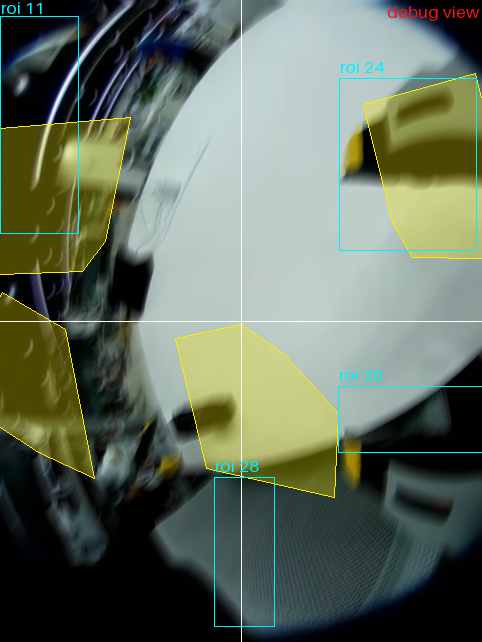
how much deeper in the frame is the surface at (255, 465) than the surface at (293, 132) That's about 3.2 inches.
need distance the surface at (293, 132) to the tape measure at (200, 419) They're about 17.6 inches apart.
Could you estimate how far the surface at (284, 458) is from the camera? I'd say 10.3 inches.
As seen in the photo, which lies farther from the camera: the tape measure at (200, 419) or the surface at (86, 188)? The farther one is the surface at (86, 188).
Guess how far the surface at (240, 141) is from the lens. 12.0 inches.
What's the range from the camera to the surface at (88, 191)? Roughly 146.0 inches.
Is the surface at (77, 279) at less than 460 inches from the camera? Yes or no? Yes.
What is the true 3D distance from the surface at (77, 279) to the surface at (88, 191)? Somewhere around 101.0 inches.
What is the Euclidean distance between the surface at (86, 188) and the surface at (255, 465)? I'd say 244.6 inches.
